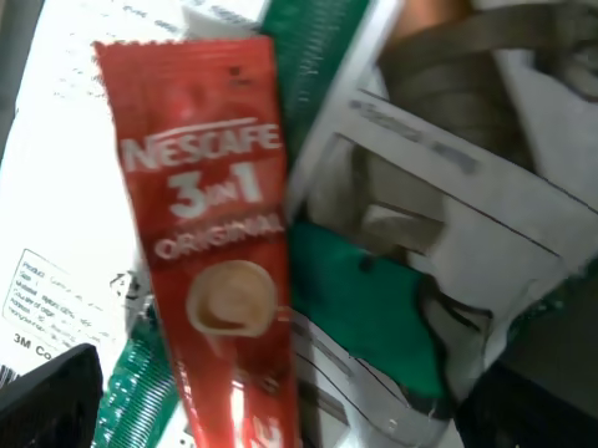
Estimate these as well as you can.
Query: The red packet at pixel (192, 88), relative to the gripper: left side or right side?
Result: left
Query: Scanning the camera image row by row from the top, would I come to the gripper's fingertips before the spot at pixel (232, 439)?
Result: yes
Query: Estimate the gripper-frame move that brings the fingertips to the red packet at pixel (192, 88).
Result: 0.6 inches to the left, then 2.4 inches up, then 0.5 inches forward
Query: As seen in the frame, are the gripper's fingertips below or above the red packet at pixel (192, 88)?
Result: below
